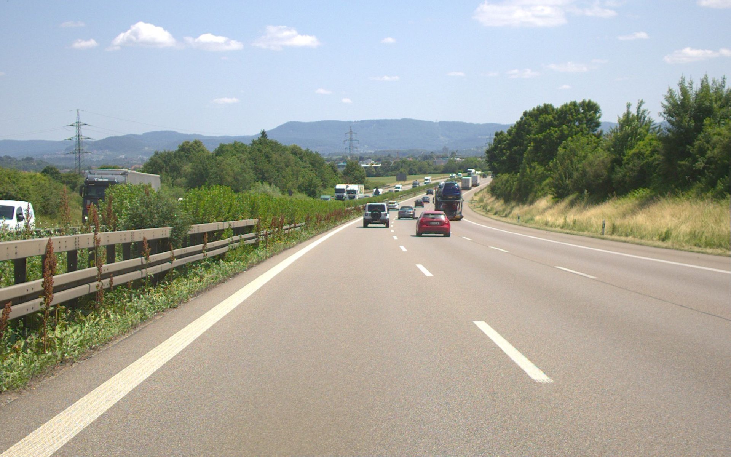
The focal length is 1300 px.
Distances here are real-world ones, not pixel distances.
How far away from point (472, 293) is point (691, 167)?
58.9 metres

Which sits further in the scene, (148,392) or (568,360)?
(568,360)

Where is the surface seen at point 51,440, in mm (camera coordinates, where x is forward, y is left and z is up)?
(8550, 2039, -1411)

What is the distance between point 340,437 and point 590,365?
188 inches

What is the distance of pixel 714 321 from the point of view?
722 inches

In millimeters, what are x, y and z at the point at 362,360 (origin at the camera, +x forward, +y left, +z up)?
(13199, 7, -1370)

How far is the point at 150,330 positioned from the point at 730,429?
8.67m

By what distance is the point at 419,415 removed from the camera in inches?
383

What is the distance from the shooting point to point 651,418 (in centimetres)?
973

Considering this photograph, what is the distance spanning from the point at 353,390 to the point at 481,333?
535cm

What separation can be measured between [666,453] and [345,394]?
10.7 feet

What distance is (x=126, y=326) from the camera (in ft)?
50.2

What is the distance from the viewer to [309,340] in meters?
15.1

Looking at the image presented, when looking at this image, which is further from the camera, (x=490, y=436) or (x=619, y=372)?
(x=619, y=372)

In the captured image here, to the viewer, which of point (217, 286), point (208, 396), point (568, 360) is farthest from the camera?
point (217, 286)

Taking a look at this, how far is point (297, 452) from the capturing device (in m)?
8.28

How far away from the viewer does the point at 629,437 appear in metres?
8.86

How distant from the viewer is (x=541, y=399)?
34.8 feet

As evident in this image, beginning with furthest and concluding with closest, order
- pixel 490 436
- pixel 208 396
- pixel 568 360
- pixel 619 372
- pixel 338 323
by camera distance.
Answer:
pixel 338 323 > pixel 568 360 > pixel 619 372 > pixel 208 396 > pixel 490 436

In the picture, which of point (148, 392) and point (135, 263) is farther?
point (135, 263)

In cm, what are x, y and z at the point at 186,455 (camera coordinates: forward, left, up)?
(818, 111, -144)

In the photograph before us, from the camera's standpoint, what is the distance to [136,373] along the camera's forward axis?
11964 mm

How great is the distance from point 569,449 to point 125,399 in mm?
3783
